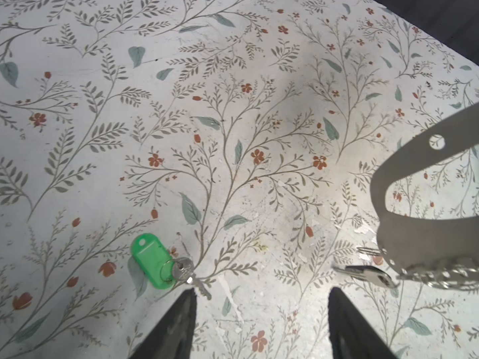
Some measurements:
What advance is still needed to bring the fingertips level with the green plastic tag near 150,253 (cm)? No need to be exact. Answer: 8cm
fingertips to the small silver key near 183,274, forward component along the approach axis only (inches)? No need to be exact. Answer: 3in
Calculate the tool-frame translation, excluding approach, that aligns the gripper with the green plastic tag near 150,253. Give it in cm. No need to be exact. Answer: 9cm left, 6cm down
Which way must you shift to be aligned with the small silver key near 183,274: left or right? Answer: left
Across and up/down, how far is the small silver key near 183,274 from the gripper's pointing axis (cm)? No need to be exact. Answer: 6cm left, 7cm down
